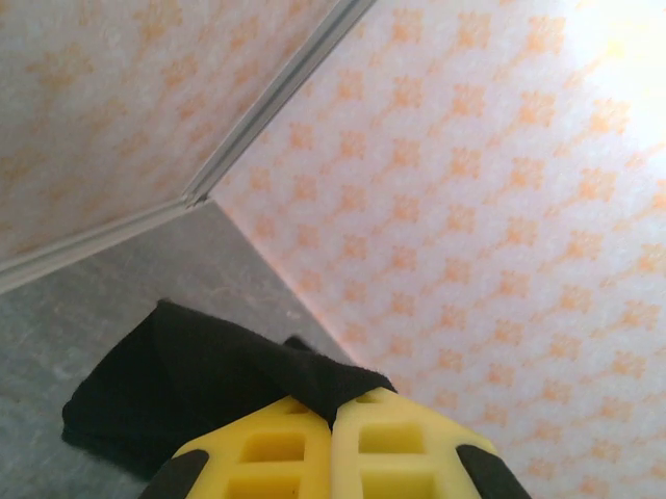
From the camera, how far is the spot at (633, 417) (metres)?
around 0.692 m
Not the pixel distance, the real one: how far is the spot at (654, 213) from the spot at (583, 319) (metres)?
around 0.193 m
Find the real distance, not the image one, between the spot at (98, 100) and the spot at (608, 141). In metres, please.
around 0.636 m
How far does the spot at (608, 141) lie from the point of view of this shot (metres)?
around 0.564 m
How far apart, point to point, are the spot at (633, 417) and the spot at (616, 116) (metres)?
around 0.504 m
